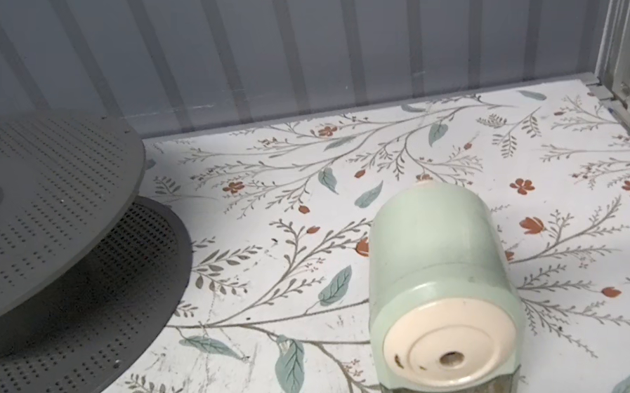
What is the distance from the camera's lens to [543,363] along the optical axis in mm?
205

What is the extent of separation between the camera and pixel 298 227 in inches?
12.98

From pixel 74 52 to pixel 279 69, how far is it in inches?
6.58

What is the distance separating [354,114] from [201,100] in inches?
5.83

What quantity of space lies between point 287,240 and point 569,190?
0.193 meters

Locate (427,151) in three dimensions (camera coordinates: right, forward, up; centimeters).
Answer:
(8.9, 36.8, 3.3)

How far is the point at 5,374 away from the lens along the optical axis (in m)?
0.285

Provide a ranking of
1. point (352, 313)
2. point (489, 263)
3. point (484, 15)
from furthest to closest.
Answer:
point (484, 15)
point (352, 313)
point (489, 263)

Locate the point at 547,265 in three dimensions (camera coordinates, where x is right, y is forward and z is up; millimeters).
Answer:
(135, 252, -37)

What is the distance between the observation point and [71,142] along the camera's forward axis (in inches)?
12.93

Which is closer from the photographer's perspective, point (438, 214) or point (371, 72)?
point (438, 214)

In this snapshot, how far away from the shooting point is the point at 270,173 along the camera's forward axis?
387 mm

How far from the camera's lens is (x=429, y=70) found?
461 mm

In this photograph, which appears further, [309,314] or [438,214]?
[309,314]

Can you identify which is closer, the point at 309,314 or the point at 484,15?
the point at 309,314

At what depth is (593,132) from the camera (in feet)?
1.125

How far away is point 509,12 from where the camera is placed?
0.427 m

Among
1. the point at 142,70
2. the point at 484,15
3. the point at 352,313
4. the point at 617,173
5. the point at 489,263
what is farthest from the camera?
the point at 142,70

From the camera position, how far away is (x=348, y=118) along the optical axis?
43.0 centimetres

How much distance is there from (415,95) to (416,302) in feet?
1.169

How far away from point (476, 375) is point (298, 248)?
6.76 inches

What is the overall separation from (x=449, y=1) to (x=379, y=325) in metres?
0.351

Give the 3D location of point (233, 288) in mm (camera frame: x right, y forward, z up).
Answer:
(-47, 298, -53)
